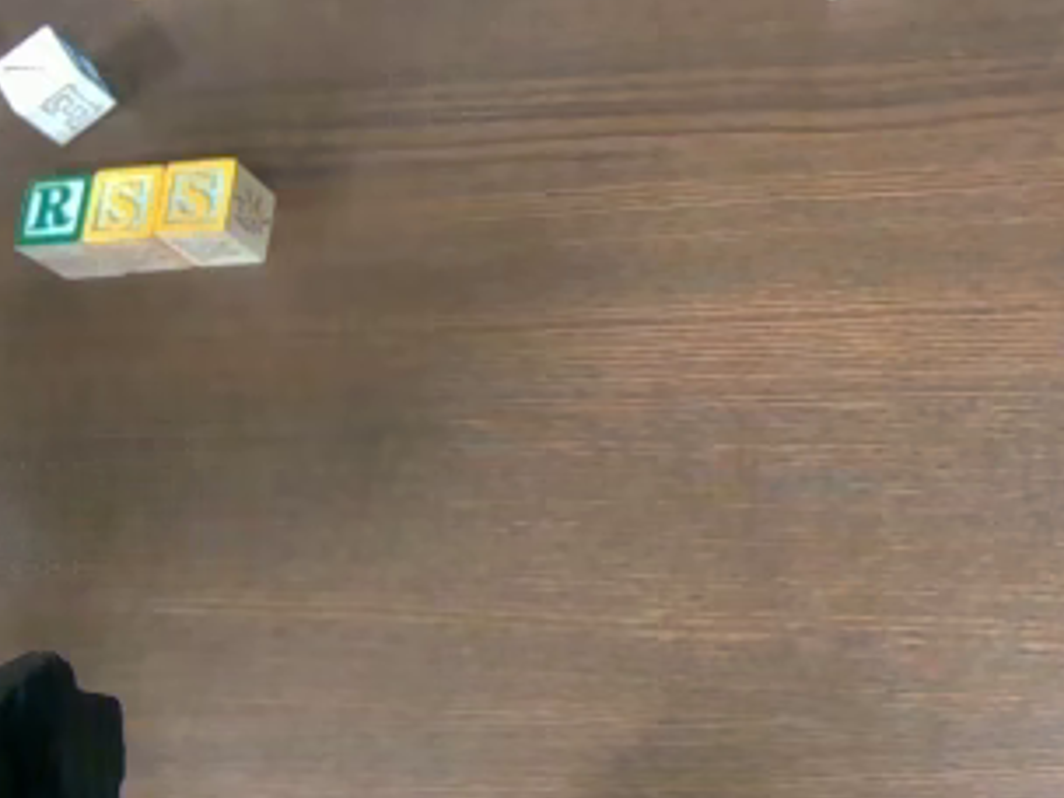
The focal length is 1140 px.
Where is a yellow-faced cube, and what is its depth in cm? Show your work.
Pixel: (218, 211)
Opposite edges: (209, 263), (227, 159)
Apparent size = √((227 - 209)² + (263 - 159)²) = 106 px
True size ≈ 4.1 cm
Depth = focal length · true size / apparent size = 1140 · 4.1 / 106 = 44.1 cm
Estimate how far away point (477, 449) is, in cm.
40.0
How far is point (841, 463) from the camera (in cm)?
37.1
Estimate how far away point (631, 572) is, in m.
0.37
